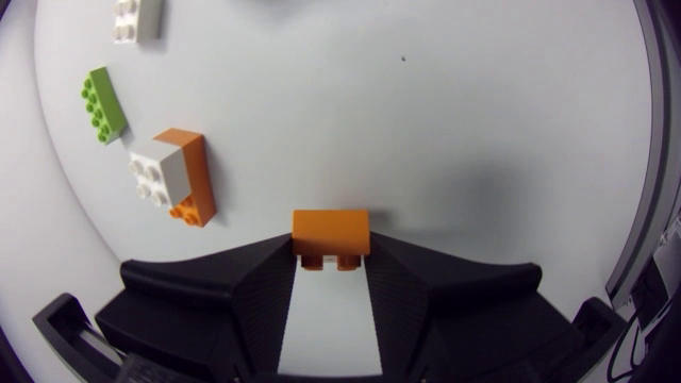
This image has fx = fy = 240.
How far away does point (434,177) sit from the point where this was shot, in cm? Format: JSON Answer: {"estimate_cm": 10.8}
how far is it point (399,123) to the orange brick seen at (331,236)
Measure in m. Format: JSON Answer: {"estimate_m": 0.057}
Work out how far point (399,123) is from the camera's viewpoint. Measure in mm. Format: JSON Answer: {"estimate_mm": 100}
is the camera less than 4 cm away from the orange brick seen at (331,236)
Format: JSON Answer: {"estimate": false}
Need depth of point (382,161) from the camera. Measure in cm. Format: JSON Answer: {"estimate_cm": 11.1}
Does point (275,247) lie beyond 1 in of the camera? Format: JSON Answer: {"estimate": true}
